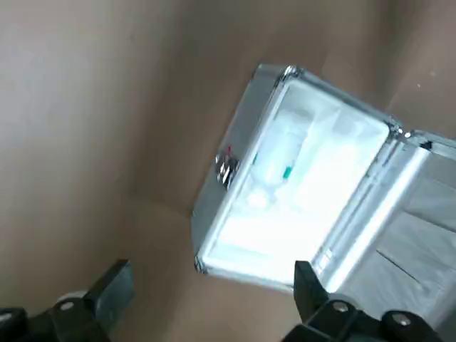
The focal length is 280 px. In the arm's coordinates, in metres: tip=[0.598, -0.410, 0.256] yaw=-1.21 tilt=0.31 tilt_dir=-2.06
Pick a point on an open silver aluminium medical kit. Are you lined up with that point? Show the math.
Open silver aluminium medical kit: pixel (299, 193)
Where the gripper would land: (188, 148)
Error right in the picture ≈ 0.118 m
Error up in the picture ≈ -0.030 m
Picture right, in the arm's axes = (cos(yaw), sin(yaw)) = (cos(-1.21), sin(-1.21)) = (0.353, -0.936)
Picture up, in the arm's axes = (-sin(yaw), cos(yaw)) = (0.936, 0.353)
Move = error right × picture right + error up × picture up = 0.118 × (0.353, -0.936) + (-0.030) × (0.936, 0.353) = (0.014, -0.121) m
Goal = tip + move = (0.598, -0.410) + (0.014, -0.121) = (0.612, -0.531) m
Distance to move = √(0.014² + (-0.121)²) = 0.122 m
Lined up (within 0.02 m)? 0.122 ≥ 0.02, so no
